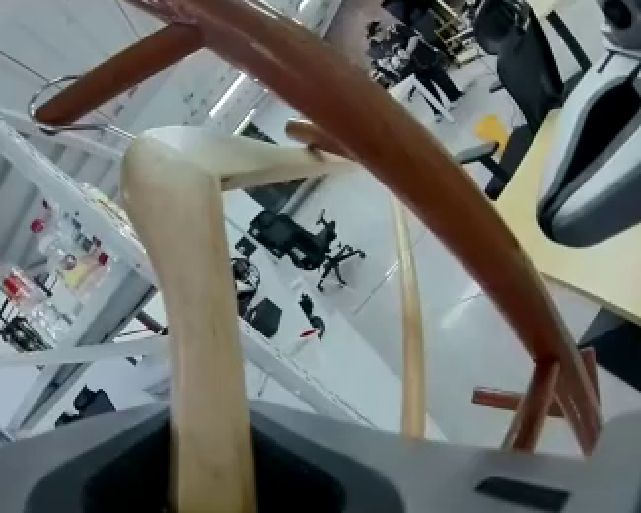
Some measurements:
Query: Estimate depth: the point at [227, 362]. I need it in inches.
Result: 3.5 inches or so.
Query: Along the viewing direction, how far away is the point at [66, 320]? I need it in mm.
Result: Somewhere near 396 millimetres.
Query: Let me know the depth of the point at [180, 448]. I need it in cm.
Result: That's 7.2 centimetres.
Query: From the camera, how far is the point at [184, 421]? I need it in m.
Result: Around 0.075 metres.
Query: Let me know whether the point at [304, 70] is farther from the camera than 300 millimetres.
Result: no
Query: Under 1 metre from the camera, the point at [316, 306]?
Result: no
